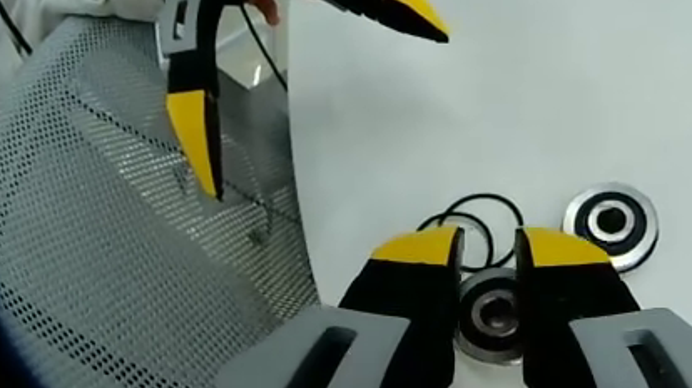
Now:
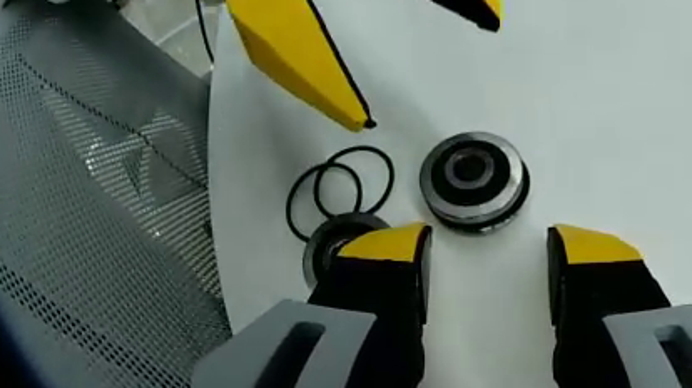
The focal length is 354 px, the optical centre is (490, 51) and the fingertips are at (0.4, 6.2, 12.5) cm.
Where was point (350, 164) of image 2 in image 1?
[474, 213]
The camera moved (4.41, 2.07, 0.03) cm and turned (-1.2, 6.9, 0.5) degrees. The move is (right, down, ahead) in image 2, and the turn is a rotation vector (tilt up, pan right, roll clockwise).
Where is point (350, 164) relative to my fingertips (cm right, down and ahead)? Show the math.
Match in image 1: (474, 213)
Lens distortion: too large to triangulate
Depth ≈ 16.6 cm
Right of the camera ≈ -7.2 cm
Down from the camera ≈ 5.8 cm
From the fingertips = (right, down, depth) − fingertips = (-7.2, 5.8, 16.6) − (0.4, 6.2, 12.5) = (-7.6, -0.4, 4.1) cm
Would closing now pinch that exact spot? no
